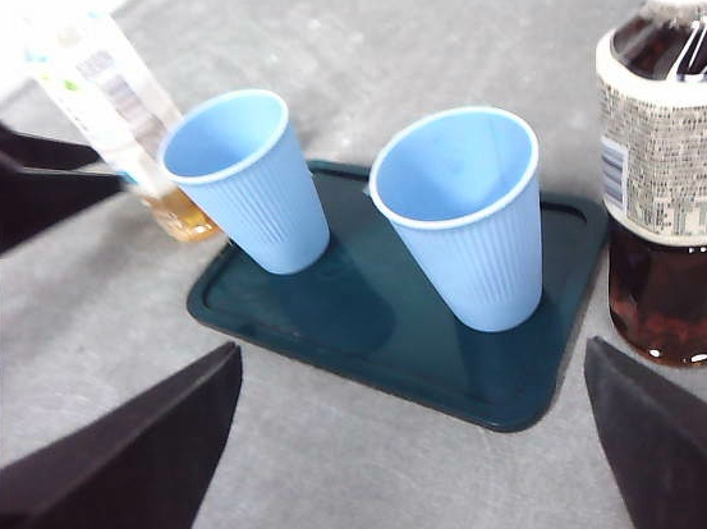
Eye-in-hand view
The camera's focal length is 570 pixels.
What translation, sideways and vertical only, points the jaws at the dark tea bottle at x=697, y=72? (Unit: cm) Answer in a sentence. -> Adjust 8.5 centimetres to the right and 5.1 centimetres up.
Is the dark tray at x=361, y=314 at a distance of less than 50 centimetres from the tips of the gripper fingers? Return a boolean. -> True
Forward distance along the tool axis, fingertips to the dark tea bottle? (Unit: cm) Tell me briefly. -> About 7.5 centimetres.
